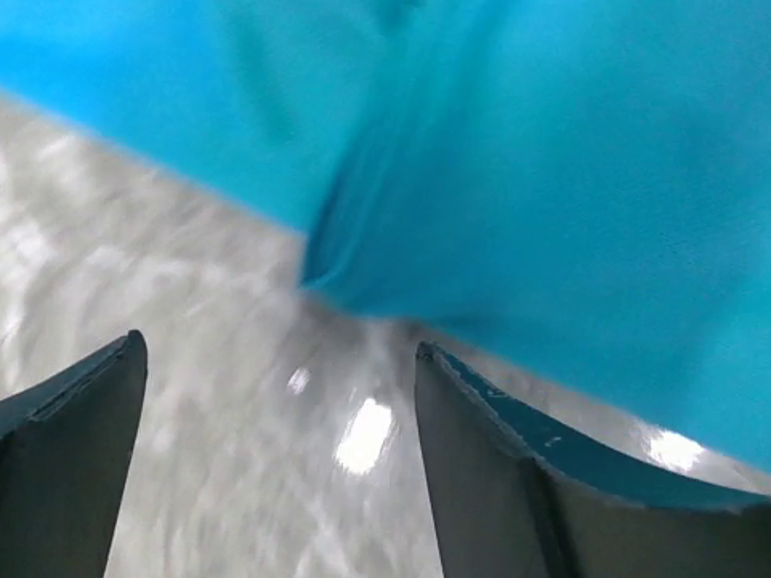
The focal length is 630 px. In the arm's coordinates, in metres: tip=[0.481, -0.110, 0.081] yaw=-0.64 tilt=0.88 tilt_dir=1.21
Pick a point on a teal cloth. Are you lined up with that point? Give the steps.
Teal cloth: pixel (528, 109)
Going straight down, the gripper lands at: (349, 326)
Gap right in the picture: about 0.055 m
Gap up in the picture: about 0.067 m
Picture right, in the arm's axes = (cos(yaw), sin(yaw)) = (cos(-0.64), sin(-0.64)) = (0.802, -0.597)
Picture up, in the arm's axes = (-sin(yaw), cos(yaw)) = (0.597, 0.802)
Move = gap right * picture right + gap up * picture up = 0.055 * (0.802, -0.597) + 0.067 * (0.597, 0.802) = (0.084, 0.021) m
New position = tip + move = (0.481, -0.110) + (0.084, 0.021) = (0.565, -0.089) m
Length of the move = sqrt(0.084^2 + 0.021^2) = 0.087 m
Lined up (within 0.02 m)? 0.087 >= 0.02, so no
